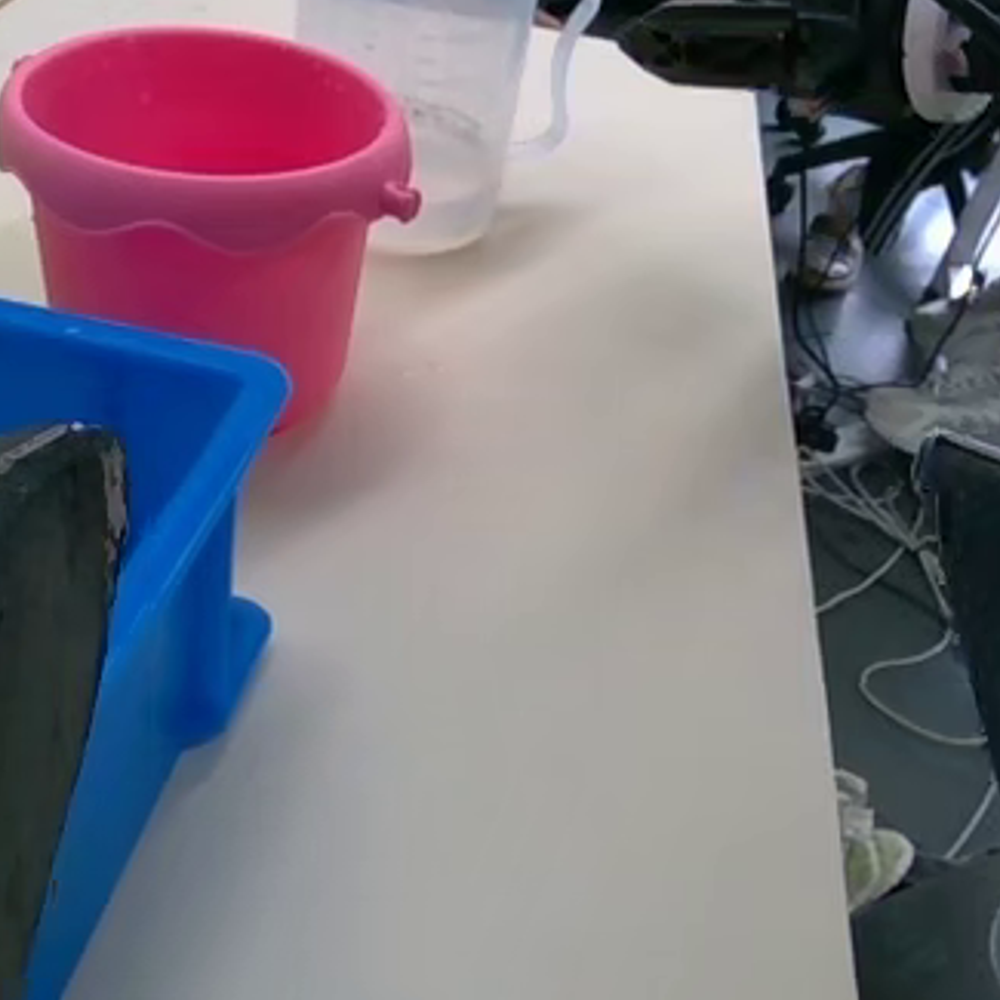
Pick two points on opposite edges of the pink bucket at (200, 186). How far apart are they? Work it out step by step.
Real size ≈ 10.2 cm
Opposite edges: (5, 89), (360, 267)
Apparent size = √((360 − 5)² + (267 − 89)²) = 397 px
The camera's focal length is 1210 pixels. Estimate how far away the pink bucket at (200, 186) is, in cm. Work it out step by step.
Depth = focal length × real size / apparent size = 1210 × 10.2 / 397 = 31.1 cm
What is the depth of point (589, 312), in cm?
46.6
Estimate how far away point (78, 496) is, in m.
0.086
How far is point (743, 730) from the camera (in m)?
0.311
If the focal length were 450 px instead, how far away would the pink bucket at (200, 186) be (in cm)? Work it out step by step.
Depth = focal length × real size / apparent size = 450 × 10.2 / 397 = 11.6 cm
